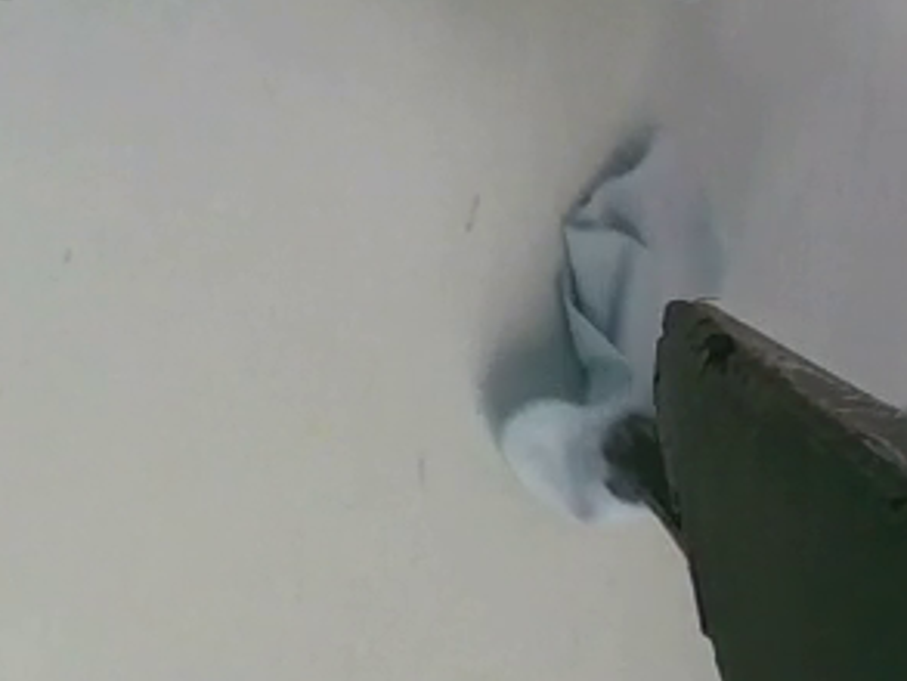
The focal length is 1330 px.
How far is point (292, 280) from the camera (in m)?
0.324
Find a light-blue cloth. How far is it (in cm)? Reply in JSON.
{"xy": [642, 246], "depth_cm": 41.8}
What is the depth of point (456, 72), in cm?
35.4
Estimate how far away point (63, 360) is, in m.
0.284
